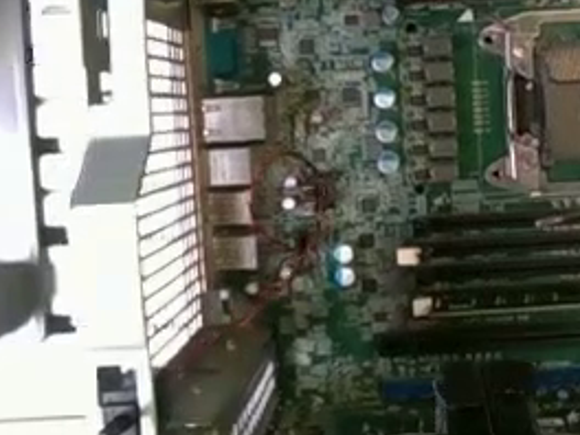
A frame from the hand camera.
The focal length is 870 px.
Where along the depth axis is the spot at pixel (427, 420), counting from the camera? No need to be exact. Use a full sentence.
From where the picture was taken, the spot at pixel (427, 420) is about 14 inches away.
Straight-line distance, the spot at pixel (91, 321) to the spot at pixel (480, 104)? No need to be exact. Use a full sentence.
Measured in 3D, the distance from the spot at pixel (91, 321) to the spot at pixel (480, 104) is 8 inches.
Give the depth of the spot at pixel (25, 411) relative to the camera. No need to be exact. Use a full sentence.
From the lens, the spot at pixel (25, 411) is about 16 inches away.
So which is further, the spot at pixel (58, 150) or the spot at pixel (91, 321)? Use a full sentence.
Of the spot at pixel (58, 150) and the spot at pixel (91, 321), the more distant from the viewpoint is the spot at pixel (58, 150).
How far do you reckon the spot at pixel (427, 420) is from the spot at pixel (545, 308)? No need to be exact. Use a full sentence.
Taking depth into account, the spot at pixel (427, 420) and the spot at pixel (545, 308) are 3 inches apart.
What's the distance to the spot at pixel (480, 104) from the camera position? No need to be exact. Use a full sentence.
The z-distance from the camera to the spot at pixel (480, 104) is 14 inches.
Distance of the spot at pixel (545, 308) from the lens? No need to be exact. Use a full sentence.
The spot at pixel (545, 308) lies at roughly 14 inches from the camera.
